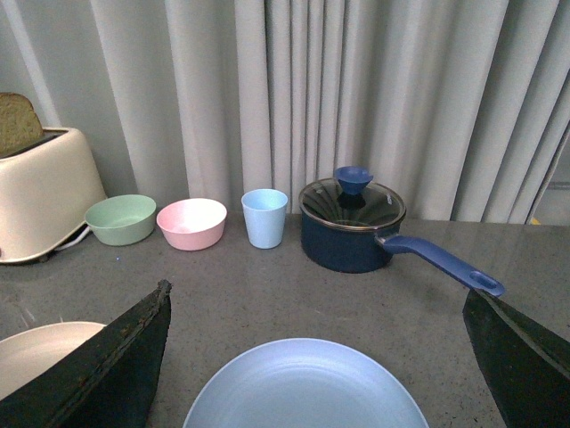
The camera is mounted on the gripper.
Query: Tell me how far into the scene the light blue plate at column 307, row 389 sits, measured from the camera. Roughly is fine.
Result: 37 cm.
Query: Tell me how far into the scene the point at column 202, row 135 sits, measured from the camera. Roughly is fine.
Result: 63 cm.
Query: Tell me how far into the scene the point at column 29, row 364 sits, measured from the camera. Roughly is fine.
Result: 38 cm.
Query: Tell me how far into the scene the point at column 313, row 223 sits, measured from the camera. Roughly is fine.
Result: 54 cm.
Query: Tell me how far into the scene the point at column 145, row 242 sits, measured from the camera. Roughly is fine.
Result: 62 cm.
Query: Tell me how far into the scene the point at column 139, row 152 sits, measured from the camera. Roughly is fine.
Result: 66 cm.
